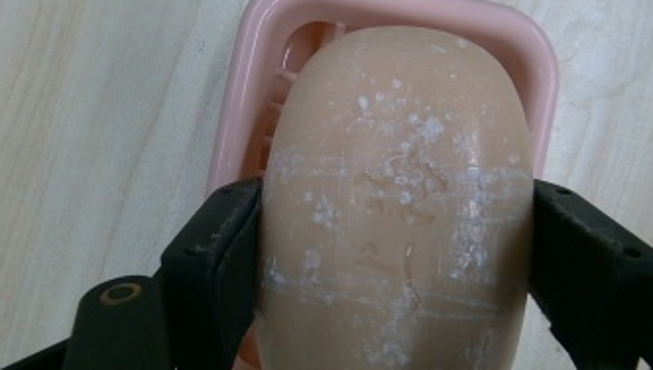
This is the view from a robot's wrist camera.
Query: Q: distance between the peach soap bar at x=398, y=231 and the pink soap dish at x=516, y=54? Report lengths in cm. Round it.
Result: roughly 7 centimetres
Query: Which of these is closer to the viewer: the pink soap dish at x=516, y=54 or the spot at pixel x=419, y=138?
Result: the spot at pixel x=419, y=138
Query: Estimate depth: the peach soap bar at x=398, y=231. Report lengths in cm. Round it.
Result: roughly 7 centimetres
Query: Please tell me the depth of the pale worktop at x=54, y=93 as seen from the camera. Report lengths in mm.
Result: roughly 145 millimetres
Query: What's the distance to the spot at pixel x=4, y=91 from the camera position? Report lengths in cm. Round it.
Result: roughly 15 centimetres
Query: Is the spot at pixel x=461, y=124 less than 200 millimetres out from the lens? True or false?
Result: true
